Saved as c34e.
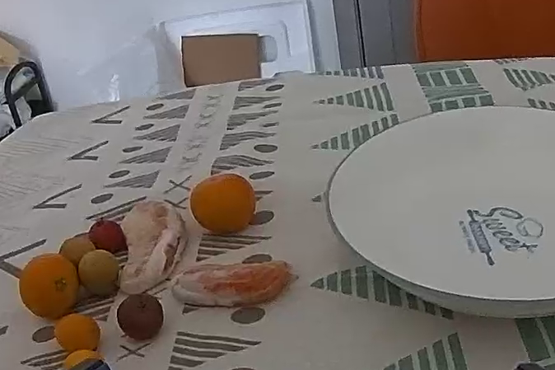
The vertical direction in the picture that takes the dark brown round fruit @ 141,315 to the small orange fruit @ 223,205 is up.
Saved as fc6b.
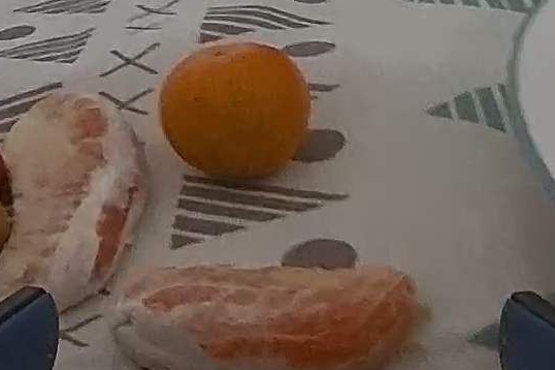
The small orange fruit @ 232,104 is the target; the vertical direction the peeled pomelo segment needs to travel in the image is up.
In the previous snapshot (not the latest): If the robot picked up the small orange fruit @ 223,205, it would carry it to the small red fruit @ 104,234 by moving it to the left in the frame.
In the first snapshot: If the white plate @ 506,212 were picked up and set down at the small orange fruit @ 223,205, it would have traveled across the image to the left.
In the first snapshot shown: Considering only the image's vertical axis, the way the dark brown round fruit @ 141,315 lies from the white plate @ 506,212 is down.
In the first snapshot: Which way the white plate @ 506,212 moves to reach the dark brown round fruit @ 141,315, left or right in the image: left.
